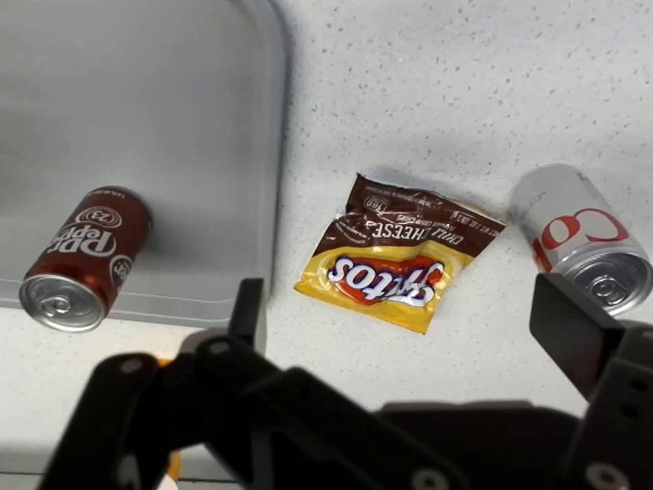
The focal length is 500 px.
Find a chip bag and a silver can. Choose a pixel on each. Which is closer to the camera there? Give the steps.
Chip bag: at (403, 251), depth ~ 37.5 cm
Silver can: at (577, 235), depth ~ 29.3 cm
Comparison: 29.3 < 37.5
Answer: silver can
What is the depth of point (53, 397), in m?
0.573
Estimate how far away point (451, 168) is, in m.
0.365
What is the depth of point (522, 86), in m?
0.326
